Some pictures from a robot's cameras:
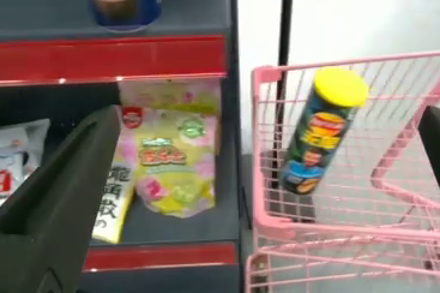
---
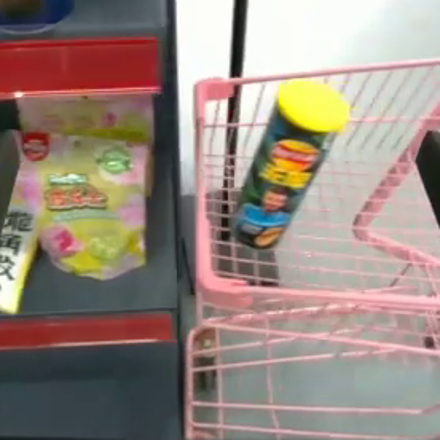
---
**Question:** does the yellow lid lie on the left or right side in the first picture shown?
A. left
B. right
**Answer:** B.

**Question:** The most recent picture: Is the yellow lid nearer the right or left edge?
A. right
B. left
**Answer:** A.

